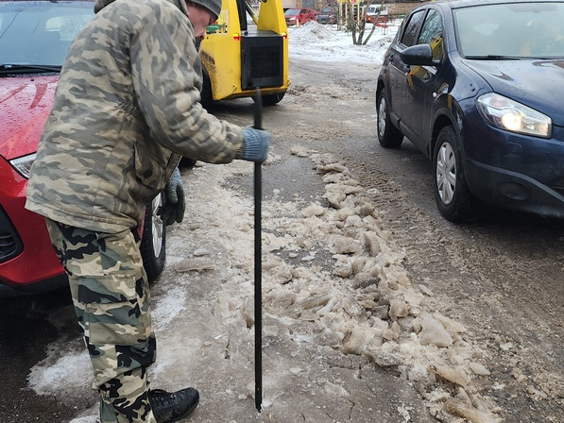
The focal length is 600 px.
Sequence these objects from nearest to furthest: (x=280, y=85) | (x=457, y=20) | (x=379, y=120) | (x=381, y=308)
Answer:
(x=381, y=308) → (x=457, y=20) → (x=379, y=120) → (x=280, y=85)

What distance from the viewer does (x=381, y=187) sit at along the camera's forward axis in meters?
5.43

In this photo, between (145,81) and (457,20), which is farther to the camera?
(457,20)

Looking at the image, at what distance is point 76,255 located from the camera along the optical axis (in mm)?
1877

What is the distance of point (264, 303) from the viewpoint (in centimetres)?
334

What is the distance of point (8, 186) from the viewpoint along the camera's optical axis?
2591 millimetres

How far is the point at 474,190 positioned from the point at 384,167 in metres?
2.02

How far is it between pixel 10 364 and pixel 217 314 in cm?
103

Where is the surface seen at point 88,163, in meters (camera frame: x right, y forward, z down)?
(-0.60, 1.83, -0.15)

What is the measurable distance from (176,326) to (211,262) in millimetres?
784

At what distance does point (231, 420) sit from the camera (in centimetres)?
246

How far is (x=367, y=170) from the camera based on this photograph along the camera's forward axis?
5977mm

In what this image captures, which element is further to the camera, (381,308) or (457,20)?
(457,20)

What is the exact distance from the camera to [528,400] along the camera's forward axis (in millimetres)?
2580

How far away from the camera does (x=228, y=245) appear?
13.7 ft

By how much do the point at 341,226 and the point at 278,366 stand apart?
1892 mm

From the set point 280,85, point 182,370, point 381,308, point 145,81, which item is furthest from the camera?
point 280,85

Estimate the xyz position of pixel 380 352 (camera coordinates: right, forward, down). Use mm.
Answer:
(457, 2856, 654)

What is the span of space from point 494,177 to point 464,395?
5.81ft

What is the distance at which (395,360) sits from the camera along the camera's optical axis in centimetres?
281

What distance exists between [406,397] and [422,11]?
4653 millimetres

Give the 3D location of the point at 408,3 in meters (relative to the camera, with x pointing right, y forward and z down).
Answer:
(11.85, 55.00, -19.51)

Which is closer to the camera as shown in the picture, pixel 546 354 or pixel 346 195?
pixel 546 354
